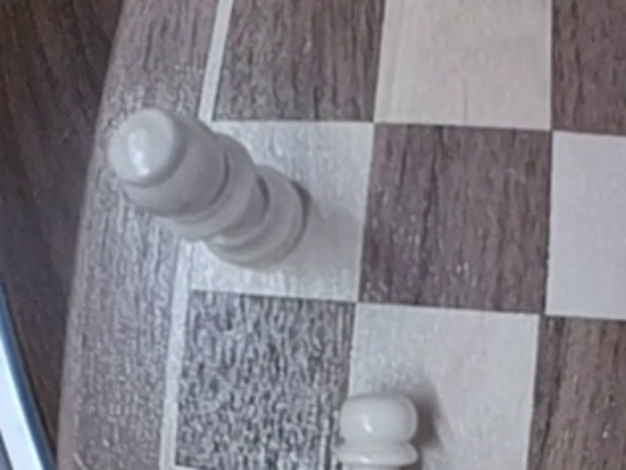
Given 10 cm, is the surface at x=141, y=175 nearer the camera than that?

yes

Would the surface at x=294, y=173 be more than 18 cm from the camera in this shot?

no

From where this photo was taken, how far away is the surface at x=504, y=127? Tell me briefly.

It's about 10.7 cm away.

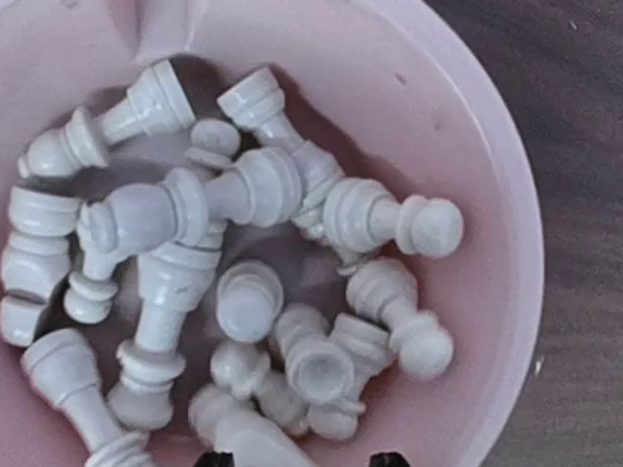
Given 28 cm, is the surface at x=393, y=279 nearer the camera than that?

yes

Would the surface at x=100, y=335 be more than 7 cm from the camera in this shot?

yes

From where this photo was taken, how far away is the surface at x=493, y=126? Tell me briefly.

It's about 9.3 cm away.

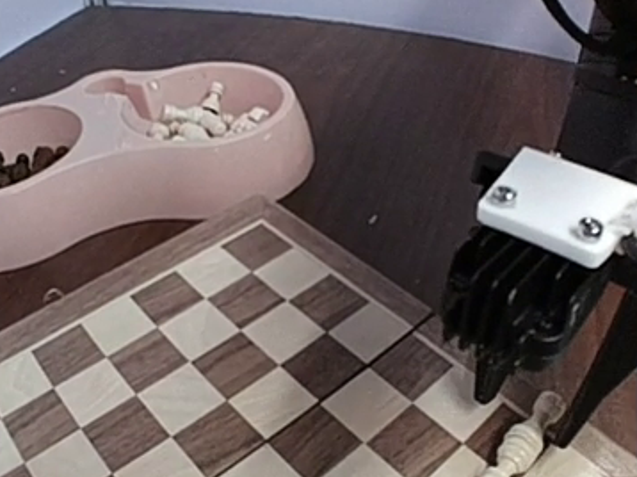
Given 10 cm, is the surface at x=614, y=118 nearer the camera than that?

no

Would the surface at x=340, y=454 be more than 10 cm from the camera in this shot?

yes

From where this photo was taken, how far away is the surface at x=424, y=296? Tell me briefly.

It's about 34.8 cm away.

